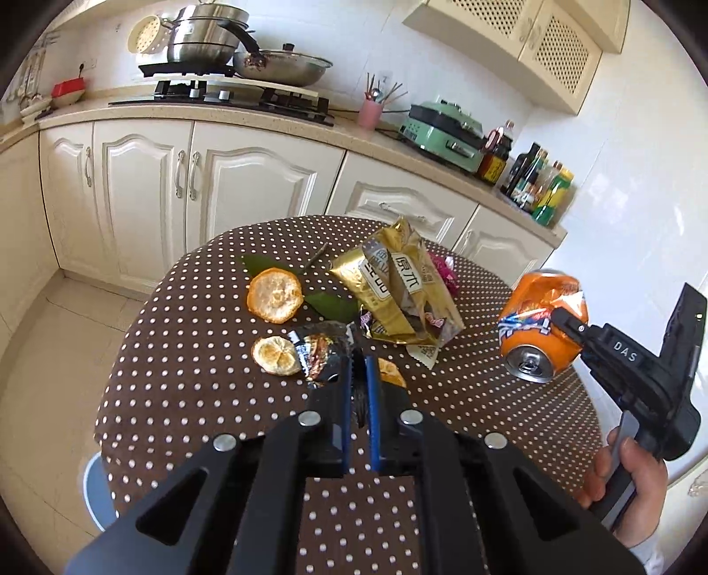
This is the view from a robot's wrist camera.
**Less than 0.6m between the lens and pixel <326, 277>?**
Yes

**Looking at this photo, is pixel <259, 291> farther from the camera than pixel <148, 434>?**
Yes

**Depth reading at pixel <463, 318>?**
Approximately 0.316m.

**Looking from the camera, how much further away is pixel <268, 189> than pixel <178, 441>?**
Pixel <268, 189> sits 0.534m further back.

**please estimate depth for pixel <448, 392>**
About 0.222m.

